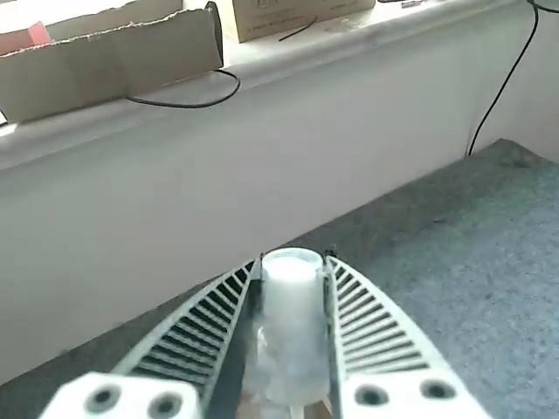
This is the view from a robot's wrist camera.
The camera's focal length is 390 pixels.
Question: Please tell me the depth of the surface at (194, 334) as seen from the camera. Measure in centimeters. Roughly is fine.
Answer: 10 centimeters.

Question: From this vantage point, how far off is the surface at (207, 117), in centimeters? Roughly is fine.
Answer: 41 centimeters.

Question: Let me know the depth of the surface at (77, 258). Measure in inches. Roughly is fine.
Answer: 17 inches.

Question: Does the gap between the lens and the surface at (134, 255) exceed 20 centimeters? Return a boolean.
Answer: True

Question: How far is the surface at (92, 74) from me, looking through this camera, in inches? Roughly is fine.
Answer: 12 inches.

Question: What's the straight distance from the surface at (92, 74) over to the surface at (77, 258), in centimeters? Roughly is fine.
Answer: 20 centimeters.

